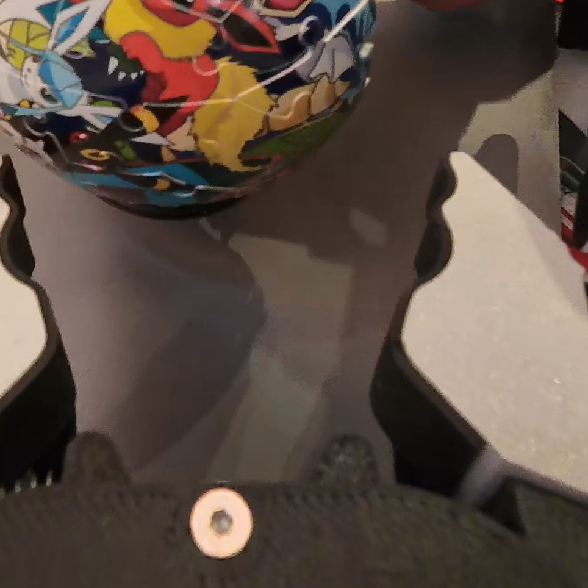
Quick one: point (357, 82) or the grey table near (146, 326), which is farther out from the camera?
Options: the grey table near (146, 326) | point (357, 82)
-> the grey table near (146, 326)
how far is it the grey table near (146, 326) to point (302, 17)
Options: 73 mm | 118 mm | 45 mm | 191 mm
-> 118 mm
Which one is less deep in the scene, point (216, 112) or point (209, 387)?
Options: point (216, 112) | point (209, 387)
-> point (216, 112)
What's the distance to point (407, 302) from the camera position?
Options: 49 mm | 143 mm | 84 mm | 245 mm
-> 84 mm
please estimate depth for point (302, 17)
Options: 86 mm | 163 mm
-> 86 mm
